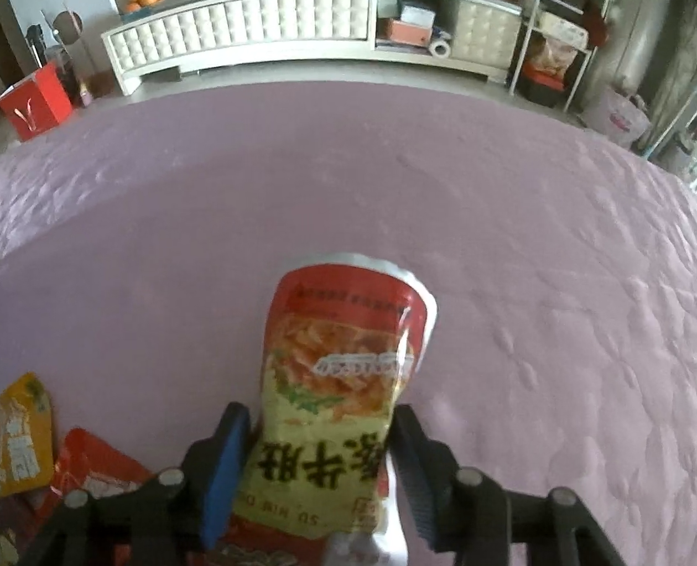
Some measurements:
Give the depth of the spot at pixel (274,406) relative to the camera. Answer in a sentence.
The spot at pixel (274,406) sits about 10.2 centimeters away.

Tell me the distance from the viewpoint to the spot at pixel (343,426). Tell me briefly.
Approximately 9.9 centimeters.

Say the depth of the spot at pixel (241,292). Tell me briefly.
Somewhere near 15.6 centimeters.

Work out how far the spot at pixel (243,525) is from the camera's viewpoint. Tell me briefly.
8.4 centimeters or so.

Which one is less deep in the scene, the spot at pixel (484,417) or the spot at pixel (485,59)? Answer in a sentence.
The spot at pixel (484,417) is the nearer one.

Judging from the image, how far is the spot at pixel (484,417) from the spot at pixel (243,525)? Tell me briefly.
Approximately 10.6 centimeters.

